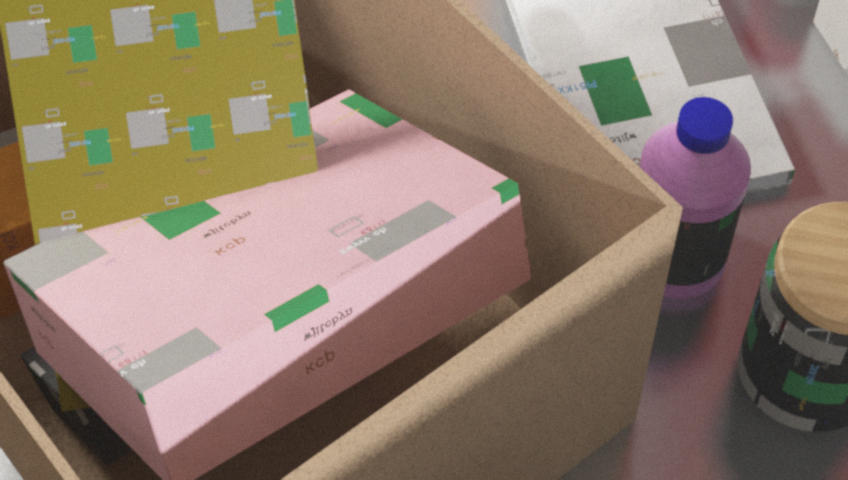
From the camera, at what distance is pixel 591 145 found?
0.78 metres

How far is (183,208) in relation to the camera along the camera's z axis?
0.83 m

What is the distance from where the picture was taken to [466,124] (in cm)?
88.7

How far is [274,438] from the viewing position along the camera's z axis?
36.48 inches

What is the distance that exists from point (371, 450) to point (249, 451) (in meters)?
0.23

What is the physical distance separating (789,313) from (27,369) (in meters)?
0.45

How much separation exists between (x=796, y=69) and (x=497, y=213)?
36.4 cm

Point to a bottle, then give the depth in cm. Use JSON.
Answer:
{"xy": [702, 188], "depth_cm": 89.2}

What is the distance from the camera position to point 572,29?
1075 mm

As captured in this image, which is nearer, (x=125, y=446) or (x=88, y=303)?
(x=88, y=303)

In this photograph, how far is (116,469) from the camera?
917 mm

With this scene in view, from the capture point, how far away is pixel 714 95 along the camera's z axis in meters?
1.04

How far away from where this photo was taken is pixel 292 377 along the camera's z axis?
758 mm

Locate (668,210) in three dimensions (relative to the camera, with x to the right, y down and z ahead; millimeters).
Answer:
(115, -14, 749)

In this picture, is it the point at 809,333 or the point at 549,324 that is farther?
the point at 809,333

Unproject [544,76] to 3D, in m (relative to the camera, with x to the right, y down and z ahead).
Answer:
(0.079, -0.108, 1.053)

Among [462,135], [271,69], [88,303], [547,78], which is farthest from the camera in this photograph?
[547,78]

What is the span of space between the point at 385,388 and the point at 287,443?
0.218 ft
